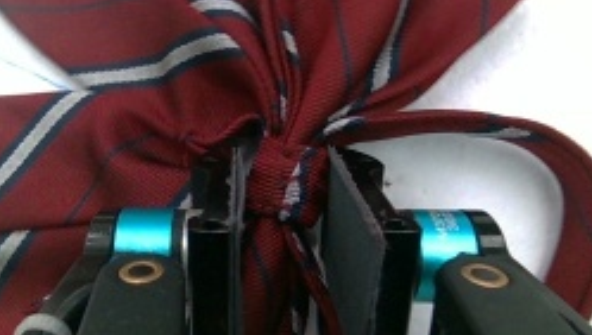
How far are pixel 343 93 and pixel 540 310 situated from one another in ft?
0.154

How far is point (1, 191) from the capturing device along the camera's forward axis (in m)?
0.093

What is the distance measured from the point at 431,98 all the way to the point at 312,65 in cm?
2.3

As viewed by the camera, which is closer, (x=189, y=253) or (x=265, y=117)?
(x=189, y=253)

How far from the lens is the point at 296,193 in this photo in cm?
9.3

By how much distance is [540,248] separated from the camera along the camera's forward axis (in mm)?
105

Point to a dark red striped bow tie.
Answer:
(205, 84)

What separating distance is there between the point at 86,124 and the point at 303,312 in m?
0.054

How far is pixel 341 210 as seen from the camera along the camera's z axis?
0.087m

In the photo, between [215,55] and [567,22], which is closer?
[215,55]

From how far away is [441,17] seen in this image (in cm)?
9.7

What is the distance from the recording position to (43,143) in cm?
9.4

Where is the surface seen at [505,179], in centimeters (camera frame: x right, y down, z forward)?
(4.0, 0.2, 10.5)

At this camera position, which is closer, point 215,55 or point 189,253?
point 189,253

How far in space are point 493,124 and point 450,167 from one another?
0.012m

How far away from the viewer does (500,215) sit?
105 millimetres

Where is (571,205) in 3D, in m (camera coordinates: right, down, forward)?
(0.050, 0.007, 0.101)

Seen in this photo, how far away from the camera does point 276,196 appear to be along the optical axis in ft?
0.305
